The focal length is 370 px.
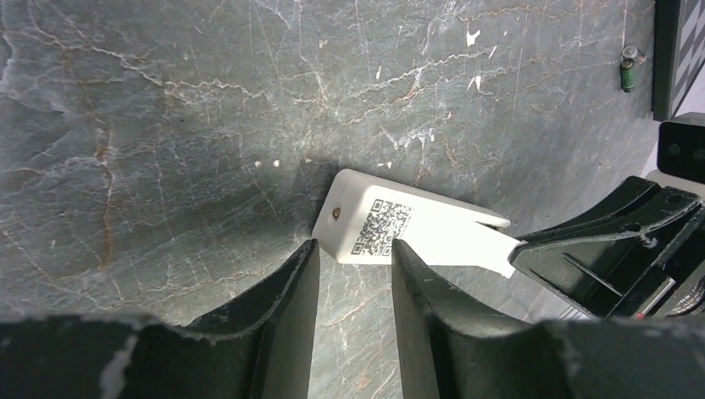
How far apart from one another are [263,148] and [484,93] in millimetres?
136

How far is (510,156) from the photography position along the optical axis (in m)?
0.255

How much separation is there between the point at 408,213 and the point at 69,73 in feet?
0.402

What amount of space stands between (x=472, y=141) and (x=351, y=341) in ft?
0.448

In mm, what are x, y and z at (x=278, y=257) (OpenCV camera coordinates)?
(-30, 24, 151)

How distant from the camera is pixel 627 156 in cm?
49.0

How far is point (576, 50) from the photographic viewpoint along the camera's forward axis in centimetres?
26.2

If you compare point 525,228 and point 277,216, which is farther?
point 525,228

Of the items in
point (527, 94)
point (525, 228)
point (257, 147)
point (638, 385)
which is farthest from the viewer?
point (525, 228)

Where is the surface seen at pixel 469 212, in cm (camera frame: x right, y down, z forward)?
(6.3, 0.7, 19.7)

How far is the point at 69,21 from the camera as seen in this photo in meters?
0.084

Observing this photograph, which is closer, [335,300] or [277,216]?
[277,216]

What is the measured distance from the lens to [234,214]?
5.13 inches

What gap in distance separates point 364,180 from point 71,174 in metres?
0.091

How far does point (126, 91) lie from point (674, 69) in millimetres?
522

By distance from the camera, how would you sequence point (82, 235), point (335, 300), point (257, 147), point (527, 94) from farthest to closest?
point (527, 94), point (335, 300), point (257, 147), point (82, 235)

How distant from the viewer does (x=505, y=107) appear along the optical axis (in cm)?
22.5

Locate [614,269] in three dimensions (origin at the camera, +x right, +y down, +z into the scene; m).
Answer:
(0.175, 0.047, 0.239)

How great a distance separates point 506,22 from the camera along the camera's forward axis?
0.192 meters

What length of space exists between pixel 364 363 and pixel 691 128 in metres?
0.270

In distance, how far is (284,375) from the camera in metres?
0.077

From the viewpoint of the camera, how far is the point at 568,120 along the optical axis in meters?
0.301

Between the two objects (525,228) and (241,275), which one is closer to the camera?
(241,275)
